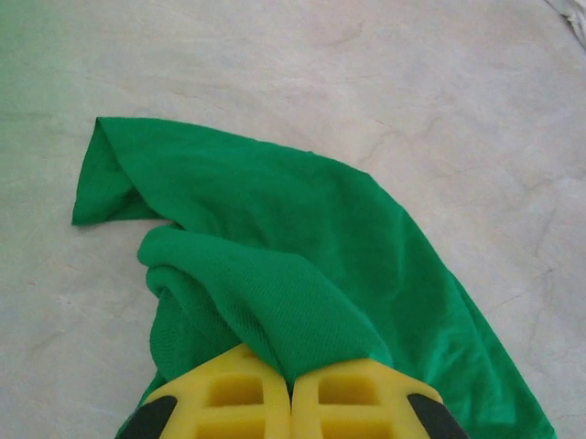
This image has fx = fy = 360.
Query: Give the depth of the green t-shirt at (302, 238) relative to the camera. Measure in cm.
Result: That's 25.8 centimetres.
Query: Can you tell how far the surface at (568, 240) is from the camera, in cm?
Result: 32.7 centimetres from the camera.
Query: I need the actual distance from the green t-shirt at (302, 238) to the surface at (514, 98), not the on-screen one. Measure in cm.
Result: Straight line: 31.5 centimetres.
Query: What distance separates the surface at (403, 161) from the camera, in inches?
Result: Its depth is about 13.0 inches.
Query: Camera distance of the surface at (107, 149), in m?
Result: 0.271 metres or so.
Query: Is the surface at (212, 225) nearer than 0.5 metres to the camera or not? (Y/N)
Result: Y
